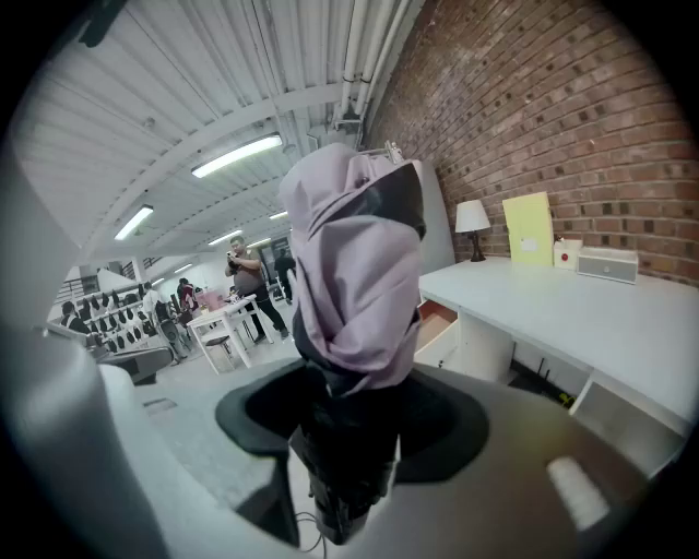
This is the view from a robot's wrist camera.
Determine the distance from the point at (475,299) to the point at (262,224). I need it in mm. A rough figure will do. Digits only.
4559

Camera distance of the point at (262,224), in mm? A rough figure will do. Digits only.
3843

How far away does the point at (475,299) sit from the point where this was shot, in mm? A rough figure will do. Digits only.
509

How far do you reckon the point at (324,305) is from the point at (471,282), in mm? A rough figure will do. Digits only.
800

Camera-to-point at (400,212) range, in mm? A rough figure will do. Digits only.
66

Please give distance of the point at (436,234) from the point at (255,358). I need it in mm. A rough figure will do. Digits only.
2492

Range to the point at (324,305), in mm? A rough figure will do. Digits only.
67

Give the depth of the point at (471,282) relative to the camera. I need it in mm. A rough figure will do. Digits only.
651

